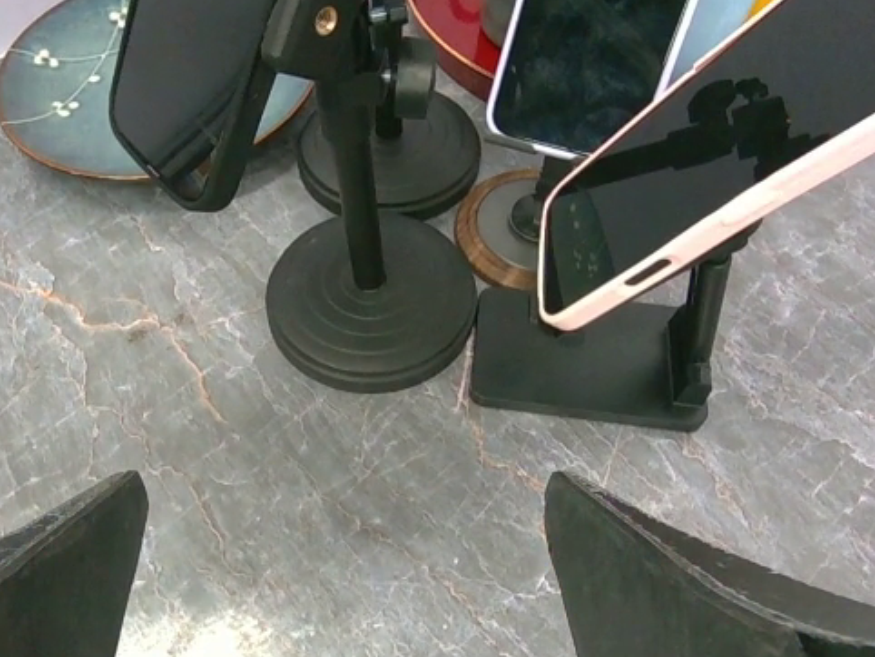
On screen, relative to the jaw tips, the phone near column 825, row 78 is higher.
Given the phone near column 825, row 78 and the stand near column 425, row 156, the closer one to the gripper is the phone.
